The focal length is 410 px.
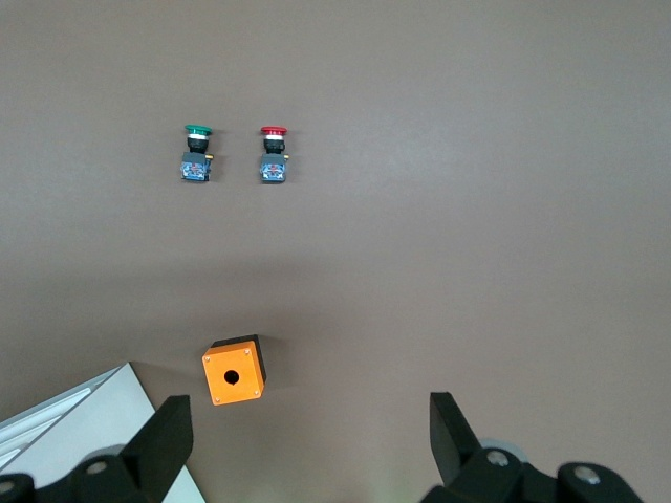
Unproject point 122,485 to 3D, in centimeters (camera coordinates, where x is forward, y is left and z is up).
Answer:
(9.5, 5.1, -5.5)

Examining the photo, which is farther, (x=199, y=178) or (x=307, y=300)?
(x=307, y=300)

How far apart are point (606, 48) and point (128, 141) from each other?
727 millimetres

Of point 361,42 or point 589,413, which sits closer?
point 361,42

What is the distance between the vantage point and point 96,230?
24.39 inches

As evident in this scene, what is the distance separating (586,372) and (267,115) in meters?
0.662

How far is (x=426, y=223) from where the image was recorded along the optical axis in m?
0.631

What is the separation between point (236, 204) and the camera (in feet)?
2.035

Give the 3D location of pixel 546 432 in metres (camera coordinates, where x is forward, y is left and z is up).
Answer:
(0.685, -0.356, -0.306)

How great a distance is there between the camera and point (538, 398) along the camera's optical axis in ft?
2.219

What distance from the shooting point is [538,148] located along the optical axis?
2.028 ft

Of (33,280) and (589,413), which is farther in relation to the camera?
(589,413)

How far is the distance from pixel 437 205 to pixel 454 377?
28.4 centimetres

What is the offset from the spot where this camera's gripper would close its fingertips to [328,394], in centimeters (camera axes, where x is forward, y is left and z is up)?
(50.3, 0.4, -17.3)

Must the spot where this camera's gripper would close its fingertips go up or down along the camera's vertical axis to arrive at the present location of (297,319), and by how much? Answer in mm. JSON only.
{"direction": "down", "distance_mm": 45}

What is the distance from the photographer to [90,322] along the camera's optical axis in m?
0.640

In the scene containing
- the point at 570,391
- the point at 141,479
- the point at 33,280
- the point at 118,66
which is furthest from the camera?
the point at 570,391

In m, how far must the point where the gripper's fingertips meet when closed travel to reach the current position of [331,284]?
0.477

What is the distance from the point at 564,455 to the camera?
2.270ft

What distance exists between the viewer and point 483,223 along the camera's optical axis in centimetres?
63.3

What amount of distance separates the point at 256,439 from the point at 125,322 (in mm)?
288

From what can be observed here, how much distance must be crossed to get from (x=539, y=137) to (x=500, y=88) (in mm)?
96

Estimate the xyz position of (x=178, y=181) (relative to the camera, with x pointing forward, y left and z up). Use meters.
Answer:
(0.613, 0.241, 0.108)

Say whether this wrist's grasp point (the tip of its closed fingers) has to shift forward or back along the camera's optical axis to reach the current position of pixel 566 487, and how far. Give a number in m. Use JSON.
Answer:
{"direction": "back", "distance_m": 0.070}

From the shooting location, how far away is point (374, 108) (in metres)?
0.605

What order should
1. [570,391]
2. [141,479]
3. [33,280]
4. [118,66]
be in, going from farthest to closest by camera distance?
[570,391] → [33,280] → [118,66] → [141,479]

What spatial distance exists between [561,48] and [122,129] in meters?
0.665
